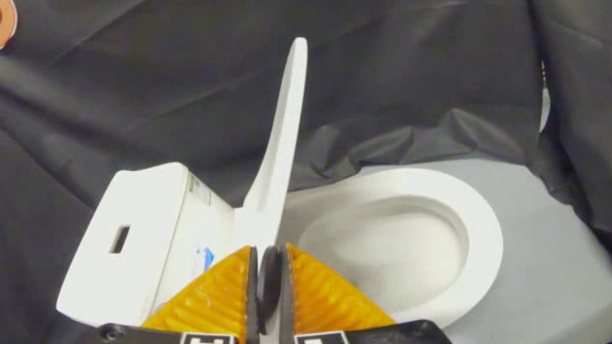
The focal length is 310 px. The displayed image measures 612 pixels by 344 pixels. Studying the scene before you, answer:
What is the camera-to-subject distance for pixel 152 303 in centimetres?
34.0

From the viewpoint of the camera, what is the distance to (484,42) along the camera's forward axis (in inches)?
30.66

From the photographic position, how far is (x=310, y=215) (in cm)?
57.0

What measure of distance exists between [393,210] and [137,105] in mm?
927

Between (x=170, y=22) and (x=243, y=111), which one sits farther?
(x=243, y=111)

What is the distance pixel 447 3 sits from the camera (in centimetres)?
71.6

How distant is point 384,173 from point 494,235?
24.1 cm

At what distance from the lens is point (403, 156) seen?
1.220 meters

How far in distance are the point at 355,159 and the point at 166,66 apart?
833mm

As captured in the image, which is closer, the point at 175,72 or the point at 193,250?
the point at 193,250

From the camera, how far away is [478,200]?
1.525 feet

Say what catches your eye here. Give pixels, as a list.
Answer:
- white toilet (398, 247)
- toilet lid (282, 141)
- pale floor (542, 276)

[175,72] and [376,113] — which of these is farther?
[376,113]

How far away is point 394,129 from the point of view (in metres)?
1.162

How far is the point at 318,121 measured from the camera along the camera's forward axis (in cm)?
111.7

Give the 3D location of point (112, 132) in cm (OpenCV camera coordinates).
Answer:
(-77.2, -15.6, 106.5)

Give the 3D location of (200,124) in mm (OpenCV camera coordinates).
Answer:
(-382, -193, 1069)

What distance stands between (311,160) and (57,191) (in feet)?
3.838
